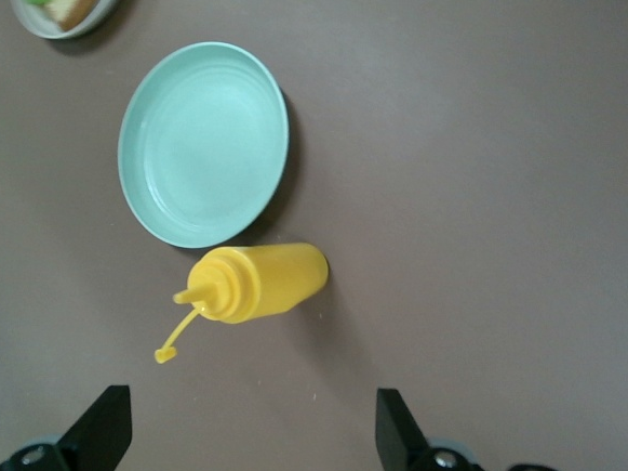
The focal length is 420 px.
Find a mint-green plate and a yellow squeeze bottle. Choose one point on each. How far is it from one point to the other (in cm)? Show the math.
Mint-green plate: at (200, 144), depth ~ 42.5 cm
Yellow squeeze bottle: at (262, 283), depth ~ 23.7 cm
Difference across the image ~ 14.3 cm
Depth difference = 42.5 - 23.7 = 18.8 cm
Distance = sqrt(difference across the image**2 + depth difference**2) = sqrt(14.3**2 + 18.8**2) = 23.6 cm
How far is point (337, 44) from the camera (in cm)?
37.0
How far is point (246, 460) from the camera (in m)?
0.403
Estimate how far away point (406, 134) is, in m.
0.343
